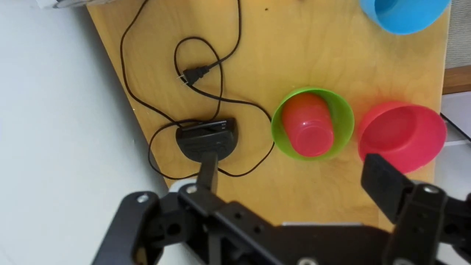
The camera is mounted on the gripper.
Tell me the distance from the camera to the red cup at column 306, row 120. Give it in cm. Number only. 36.2
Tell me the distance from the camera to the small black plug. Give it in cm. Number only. 40.7
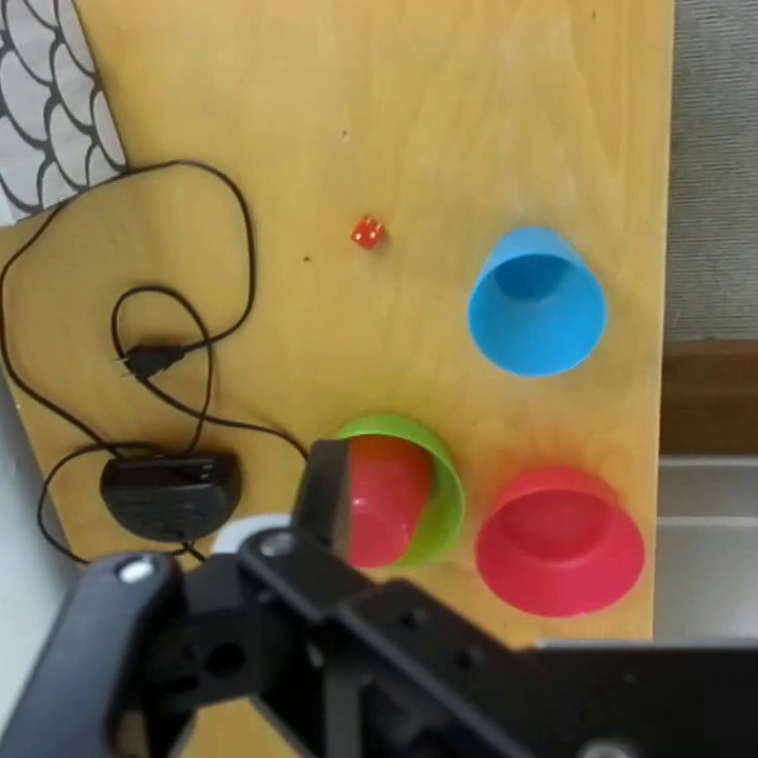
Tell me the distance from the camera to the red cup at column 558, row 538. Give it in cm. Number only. 59.8
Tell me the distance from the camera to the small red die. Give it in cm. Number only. 49.4
